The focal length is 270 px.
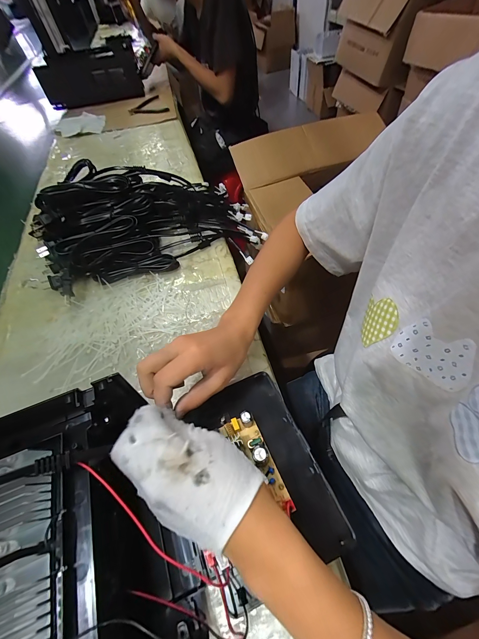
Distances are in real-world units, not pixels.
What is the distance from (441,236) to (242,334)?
0.200 metres

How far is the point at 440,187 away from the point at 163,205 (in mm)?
437

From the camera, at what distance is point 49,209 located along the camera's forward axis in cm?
46.3

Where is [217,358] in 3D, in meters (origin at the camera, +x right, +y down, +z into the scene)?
(-0.022, 0.039, 0.276)

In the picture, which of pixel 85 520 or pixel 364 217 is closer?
pixel 85 520

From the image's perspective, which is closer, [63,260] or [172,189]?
[63,260]

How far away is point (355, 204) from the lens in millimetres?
306

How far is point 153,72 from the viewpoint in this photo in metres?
1.116

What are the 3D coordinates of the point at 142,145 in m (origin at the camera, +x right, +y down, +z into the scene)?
(-0.293, -0.525, 0.821)

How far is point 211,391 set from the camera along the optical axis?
28.0 centimetres

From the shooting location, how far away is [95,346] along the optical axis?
408mm

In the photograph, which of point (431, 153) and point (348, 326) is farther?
point (348, 326)

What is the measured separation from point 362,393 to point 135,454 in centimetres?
24.6

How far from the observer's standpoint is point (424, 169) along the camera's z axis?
0.230 m

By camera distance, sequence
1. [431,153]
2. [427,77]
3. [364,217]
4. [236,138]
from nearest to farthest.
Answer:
[431,153]
[364,217]
[236,138]
[427,77]

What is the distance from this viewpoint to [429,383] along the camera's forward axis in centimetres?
24.1

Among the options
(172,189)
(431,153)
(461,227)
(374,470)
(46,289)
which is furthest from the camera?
(172,189)

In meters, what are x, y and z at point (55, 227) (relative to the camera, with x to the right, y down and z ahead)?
(-0.315, -0.158, 0.467)

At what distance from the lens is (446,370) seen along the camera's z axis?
22.3 centimetres

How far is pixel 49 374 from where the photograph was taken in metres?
0.389

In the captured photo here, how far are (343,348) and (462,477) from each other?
0.666 ft

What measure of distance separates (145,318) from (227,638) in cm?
35.9

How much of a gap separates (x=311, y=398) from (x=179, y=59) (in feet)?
4.648
